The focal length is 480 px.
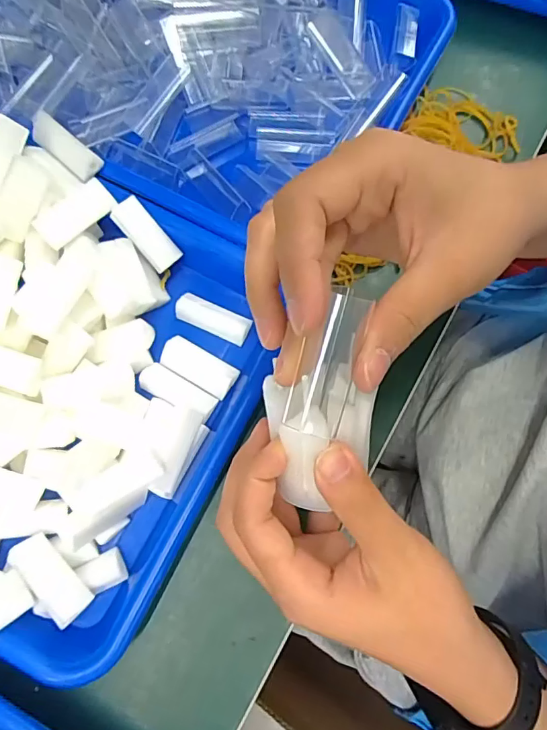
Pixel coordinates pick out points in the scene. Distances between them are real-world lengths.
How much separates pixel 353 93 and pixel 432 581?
310 mm

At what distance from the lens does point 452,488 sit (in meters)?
0.37

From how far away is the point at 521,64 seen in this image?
0.38m

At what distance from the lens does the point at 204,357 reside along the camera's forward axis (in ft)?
0.98

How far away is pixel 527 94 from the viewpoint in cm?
36.8

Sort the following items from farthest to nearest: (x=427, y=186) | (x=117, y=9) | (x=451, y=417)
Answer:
(x=451, y=417) → (x=117, y=9) → (x=427, y=186)

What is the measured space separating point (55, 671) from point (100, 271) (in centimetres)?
20.7

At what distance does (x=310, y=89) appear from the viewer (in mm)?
333

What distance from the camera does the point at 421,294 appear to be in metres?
0.17

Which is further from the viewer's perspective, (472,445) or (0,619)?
(472,445)

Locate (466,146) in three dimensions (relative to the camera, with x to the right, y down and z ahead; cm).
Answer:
(13.5, -15.3, 33.9)

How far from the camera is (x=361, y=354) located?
165 mm

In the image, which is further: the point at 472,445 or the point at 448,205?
the point at 472,445

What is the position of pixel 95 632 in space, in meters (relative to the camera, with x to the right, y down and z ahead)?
(-0.091, 0.137, 0.249)

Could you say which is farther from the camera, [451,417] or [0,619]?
[451,417]

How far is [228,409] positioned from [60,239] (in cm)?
13.8

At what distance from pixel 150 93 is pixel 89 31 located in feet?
0.17

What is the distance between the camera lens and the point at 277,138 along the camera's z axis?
337mm

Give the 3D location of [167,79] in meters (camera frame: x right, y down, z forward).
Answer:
(-0.073, -0.196, 0.332)

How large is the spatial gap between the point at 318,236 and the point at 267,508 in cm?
10.7

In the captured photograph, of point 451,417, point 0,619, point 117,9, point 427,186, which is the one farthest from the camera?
point 451,417

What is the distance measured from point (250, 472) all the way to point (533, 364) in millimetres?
279

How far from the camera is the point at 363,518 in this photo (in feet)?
0.61
